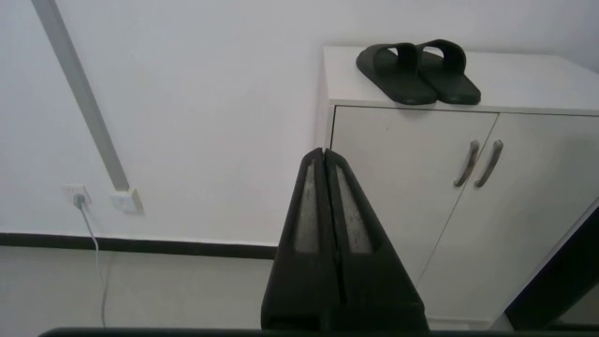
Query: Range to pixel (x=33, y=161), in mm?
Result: Roughly 731 millimeters from the viewpoint.
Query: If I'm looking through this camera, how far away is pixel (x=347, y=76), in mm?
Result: Maybe 433 millimeters.
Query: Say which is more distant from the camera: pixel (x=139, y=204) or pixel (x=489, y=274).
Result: Pixel (x=139, y=204), by depth.
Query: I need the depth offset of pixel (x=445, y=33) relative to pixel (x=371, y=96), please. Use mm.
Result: 186 millimeters.
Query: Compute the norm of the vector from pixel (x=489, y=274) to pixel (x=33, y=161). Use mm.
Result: About 1060 millimeters, straight-line.
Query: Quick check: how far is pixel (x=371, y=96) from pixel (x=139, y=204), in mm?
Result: ~695 millimeters
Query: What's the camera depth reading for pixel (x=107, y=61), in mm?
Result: The camera is 590 millimeters from pixel (x=107, y=61).
